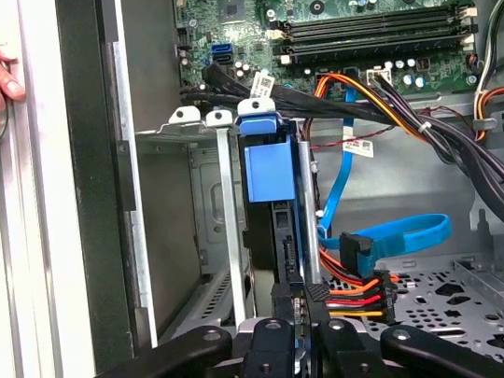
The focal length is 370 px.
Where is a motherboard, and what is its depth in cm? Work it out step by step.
Location: (298, 5)
Opposite edges: (175, 12), (475, 12)
Size in pixels = 475 - 175 = 300 px
Actual size ≈ 24.1 cm
Depth = focal length · actual size / size in pixels = 370 · 24.1 / 300 = 29.7 cm
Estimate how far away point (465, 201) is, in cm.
32.0
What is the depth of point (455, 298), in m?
0.258
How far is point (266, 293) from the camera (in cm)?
17.9
